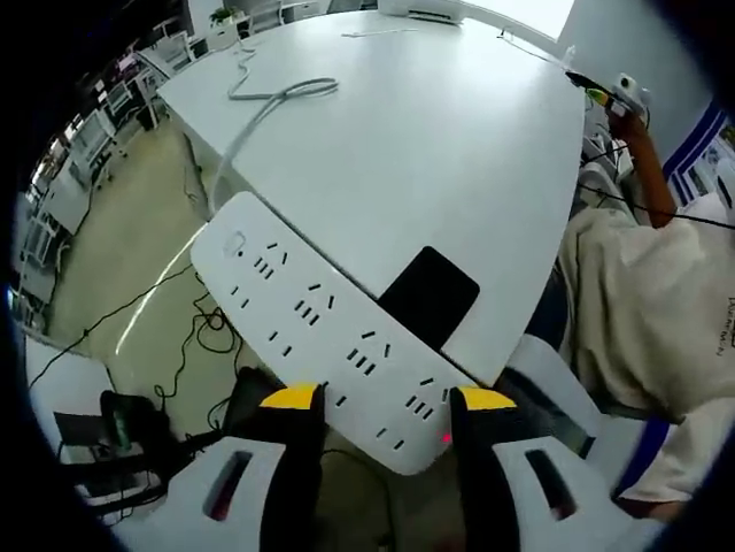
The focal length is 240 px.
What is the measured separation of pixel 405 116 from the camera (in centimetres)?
22.2

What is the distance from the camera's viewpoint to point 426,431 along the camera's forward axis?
4.46 inches

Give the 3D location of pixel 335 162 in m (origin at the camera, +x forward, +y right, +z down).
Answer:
(0.188, -0.041, -0.097)

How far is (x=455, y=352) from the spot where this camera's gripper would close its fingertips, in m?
0.051

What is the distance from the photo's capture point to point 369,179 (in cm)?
18.3

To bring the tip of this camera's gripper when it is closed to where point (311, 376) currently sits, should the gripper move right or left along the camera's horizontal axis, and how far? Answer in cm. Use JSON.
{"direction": "left", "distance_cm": 3.8}

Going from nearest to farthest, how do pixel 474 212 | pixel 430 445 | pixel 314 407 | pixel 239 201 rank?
1. pixel 314 407
2. pixel 430 445
3. pixel 239 201
4. pixel 474 212

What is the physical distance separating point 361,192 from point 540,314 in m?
0.303

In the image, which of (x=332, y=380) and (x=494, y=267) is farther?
(x=494, y=267)

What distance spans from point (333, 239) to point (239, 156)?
147 millimetres

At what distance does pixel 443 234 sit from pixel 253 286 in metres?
0.136

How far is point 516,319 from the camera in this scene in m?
0.153

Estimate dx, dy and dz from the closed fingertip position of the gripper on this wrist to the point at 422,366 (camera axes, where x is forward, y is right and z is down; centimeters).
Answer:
(0.1, 2.3, -0.1)

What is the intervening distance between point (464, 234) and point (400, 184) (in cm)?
6.4

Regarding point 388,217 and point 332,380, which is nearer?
point 332,380

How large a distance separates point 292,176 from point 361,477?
1.009 metres

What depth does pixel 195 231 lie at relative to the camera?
3.198 ft

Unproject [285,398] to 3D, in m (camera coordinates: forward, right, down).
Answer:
(0.086, -0.041, 0.051)

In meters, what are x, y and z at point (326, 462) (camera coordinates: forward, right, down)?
(0.702, -0.220, 0.715)

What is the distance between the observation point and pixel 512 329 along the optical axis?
15.0 cm

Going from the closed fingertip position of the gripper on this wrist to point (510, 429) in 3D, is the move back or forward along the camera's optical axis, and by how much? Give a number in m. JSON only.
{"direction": "back", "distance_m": 0.060}

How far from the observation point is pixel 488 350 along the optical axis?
0.474ft

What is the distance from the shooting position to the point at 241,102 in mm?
230

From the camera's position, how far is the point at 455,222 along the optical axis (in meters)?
0.175

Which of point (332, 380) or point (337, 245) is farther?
point (337, 245)

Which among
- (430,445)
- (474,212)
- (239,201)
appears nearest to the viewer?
(430,445)

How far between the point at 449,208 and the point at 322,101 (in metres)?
0.205
